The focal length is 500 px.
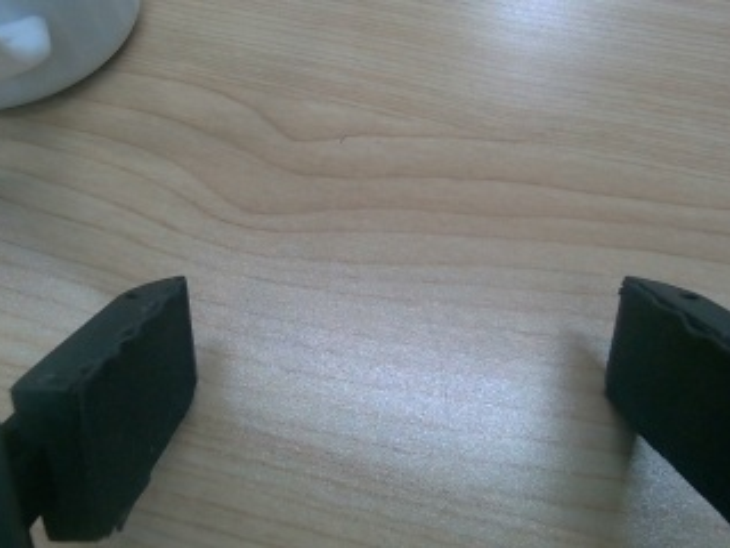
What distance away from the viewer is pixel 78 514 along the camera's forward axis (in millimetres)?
61

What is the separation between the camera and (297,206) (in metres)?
0.123

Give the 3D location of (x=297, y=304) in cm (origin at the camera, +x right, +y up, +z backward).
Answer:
(-1.5, -0.7, -11.1)

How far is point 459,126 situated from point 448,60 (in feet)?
0.084

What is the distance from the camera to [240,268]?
115 millimetres

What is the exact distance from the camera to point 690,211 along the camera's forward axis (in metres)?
0.125

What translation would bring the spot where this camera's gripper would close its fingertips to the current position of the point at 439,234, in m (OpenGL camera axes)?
(0.011, 0.016, -0.008)

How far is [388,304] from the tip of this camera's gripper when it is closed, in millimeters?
2

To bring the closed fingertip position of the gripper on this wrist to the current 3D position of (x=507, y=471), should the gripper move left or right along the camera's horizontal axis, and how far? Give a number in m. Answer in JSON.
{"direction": "right", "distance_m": 0.021}

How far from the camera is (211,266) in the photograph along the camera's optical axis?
0.377 ft

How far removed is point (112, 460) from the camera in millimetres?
64

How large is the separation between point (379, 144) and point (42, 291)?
0.089 m

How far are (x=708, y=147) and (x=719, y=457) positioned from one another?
9.9 cm

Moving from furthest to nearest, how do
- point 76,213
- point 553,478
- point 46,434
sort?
point 76,213
point 553,478
point 46,434

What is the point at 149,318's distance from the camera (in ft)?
0.242

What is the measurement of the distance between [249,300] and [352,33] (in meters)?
0.092

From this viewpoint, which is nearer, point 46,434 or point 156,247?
point 46,434

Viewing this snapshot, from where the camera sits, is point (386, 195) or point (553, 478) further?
point (386, 195)

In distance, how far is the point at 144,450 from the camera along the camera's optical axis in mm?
72

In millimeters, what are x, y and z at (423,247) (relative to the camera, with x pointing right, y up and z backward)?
(14, 6, -118)

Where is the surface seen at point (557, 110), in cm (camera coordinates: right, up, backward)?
(5.4, 4.6, -13.9)

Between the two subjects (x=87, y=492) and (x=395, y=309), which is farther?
(x=395, y=309)

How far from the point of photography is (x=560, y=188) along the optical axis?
127 mm

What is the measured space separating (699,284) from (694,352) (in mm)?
56

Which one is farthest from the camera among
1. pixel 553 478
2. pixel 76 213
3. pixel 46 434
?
pixel 76 213

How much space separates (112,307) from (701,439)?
0.089 meters

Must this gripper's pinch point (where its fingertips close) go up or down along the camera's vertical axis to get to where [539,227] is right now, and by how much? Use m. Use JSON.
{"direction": "up", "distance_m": 0.018}
